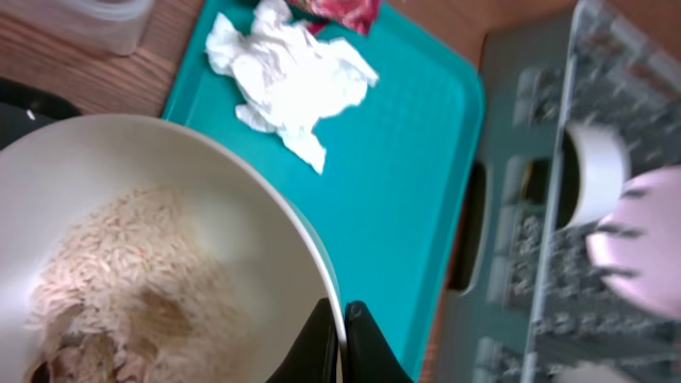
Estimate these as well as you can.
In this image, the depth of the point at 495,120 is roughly 38.8 cm.
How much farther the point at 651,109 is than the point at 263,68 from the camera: 24.6 cm.
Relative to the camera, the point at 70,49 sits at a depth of 23.2 cm.
